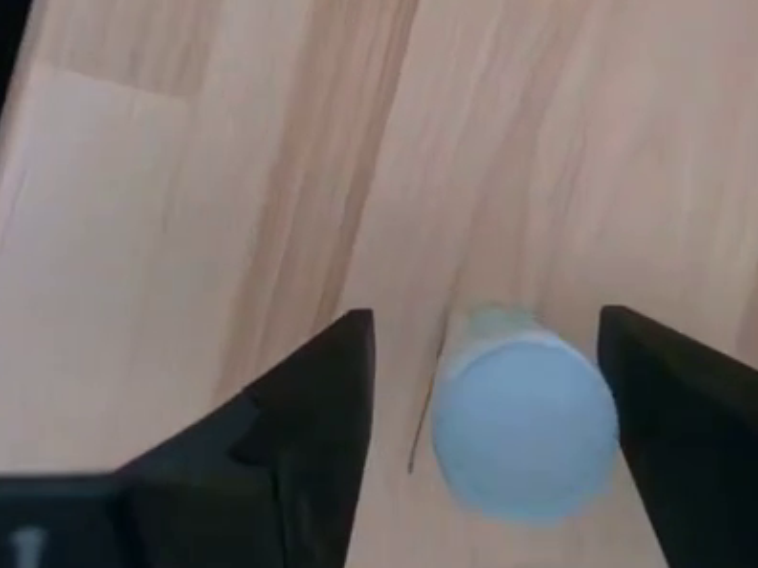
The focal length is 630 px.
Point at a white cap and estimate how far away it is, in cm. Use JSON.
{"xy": [523, 419], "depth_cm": 8.7}
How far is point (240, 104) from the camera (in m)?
0.151
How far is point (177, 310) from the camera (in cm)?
15.1
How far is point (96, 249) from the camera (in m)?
0.153
